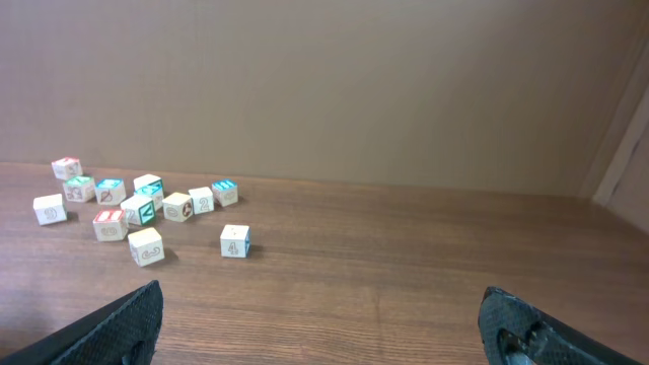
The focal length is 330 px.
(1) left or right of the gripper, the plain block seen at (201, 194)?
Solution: Left.
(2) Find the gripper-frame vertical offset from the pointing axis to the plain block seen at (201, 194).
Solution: 15.3 cm down.
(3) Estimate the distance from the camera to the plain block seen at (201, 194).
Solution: 49.7 cm.
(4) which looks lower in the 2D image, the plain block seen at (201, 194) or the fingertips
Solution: The fingertips.
